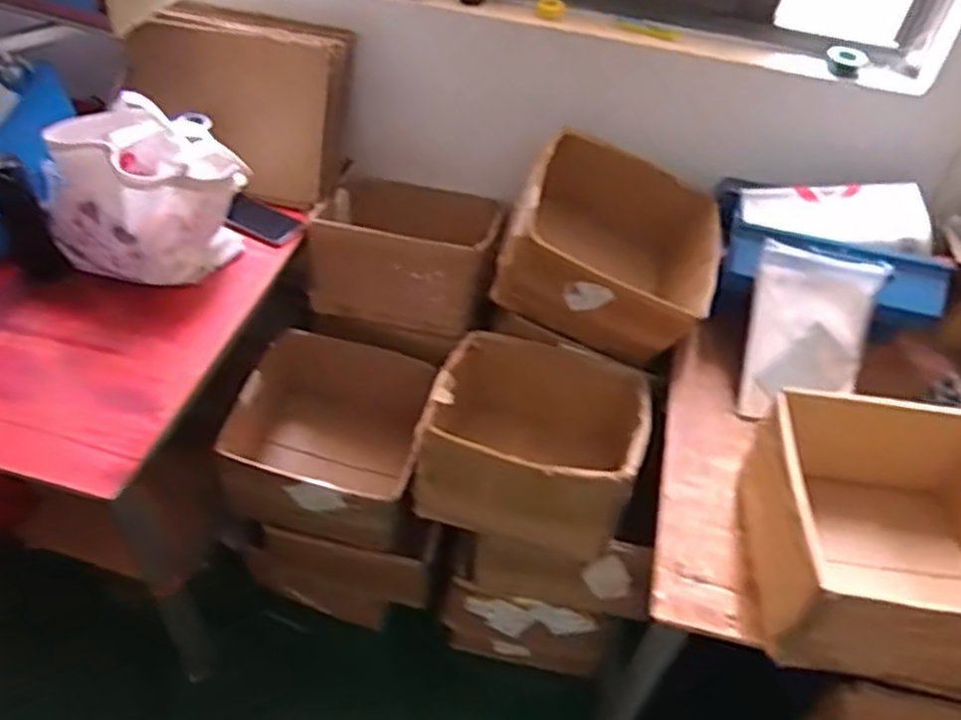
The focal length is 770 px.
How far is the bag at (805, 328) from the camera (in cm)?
124.9
